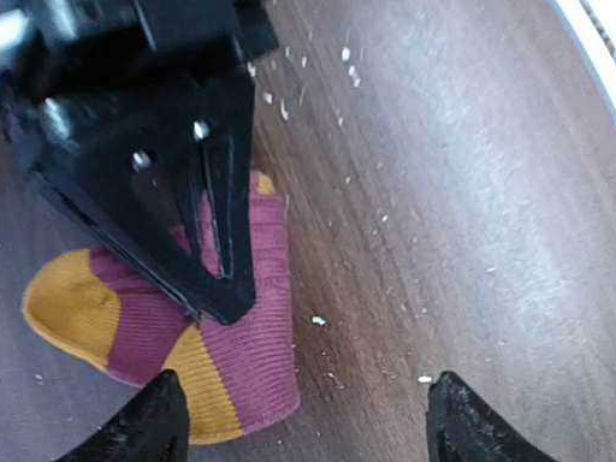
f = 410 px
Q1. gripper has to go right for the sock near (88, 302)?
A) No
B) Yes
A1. A

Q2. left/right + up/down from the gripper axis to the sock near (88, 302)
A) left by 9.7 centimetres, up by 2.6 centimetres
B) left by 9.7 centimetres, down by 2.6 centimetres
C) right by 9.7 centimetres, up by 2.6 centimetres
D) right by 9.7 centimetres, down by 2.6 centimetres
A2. B

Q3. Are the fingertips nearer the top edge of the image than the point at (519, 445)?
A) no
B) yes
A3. B

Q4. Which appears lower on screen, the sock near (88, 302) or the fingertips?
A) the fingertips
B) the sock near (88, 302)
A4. A

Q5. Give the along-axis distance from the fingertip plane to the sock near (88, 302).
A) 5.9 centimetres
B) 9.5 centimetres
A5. A

